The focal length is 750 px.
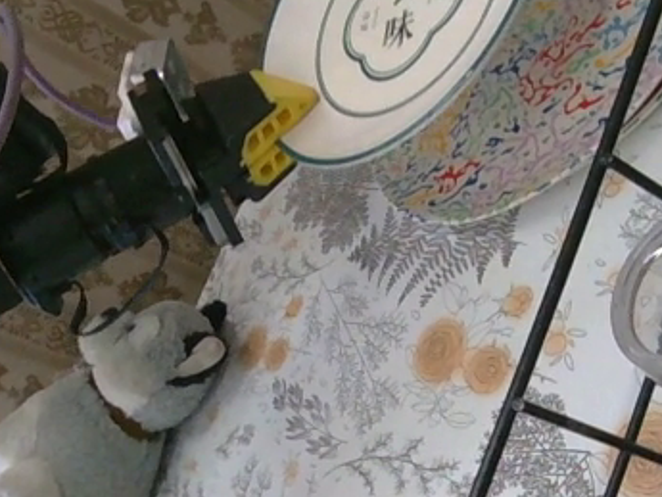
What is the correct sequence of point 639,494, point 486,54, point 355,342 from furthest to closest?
point 355,342 > point 486,54 > point 639,494

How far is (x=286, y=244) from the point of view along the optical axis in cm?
64.0

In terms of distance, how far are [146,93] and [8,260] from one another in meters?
0.12

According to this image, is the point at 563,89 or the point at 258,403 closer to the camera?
the point at 563,89

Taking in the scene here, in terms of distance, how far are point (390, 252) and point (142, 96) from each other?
195mm

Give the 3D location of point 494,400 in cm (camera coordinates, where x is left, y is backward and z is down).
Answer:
(-8.4, -39.0, 7.9)

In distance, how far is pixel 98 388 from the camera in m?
0.61

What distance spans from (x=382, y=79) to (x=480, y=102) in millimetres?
86

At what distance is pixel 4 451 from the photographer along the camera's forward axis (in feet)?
2.00

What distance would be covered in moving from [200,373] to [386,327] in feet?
0.61

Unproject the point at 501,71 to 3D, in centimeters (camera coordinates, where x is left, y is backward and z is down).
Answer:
(-10.5, -47.8, -10.8)

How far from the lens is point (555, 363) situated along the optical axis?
1.216ft

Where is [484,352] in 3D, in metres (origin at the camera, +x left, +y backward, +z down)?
(-0.083, -0.411, 0.057)

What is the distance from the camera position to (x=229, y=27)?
31.72 inches

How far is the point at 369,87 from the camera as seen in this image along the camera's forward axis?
1.415ft

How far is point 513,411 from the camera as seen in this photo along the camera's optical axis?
231 millimetres

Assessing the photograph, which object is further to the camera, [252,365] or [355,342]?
[252,365]

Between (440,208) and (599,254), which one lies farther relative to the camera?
(440,208)

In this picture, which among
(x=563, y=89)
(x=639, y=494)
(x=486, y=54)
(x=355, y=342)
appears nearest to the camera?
(x=639, y=494)

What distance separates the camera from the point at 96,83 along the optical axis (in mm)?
743

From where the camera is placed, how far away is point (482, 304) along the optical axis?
42.7 centimetres

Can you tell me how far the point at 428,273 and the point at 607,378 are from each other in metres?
0.15

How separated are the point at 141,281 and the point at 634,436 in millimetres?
613
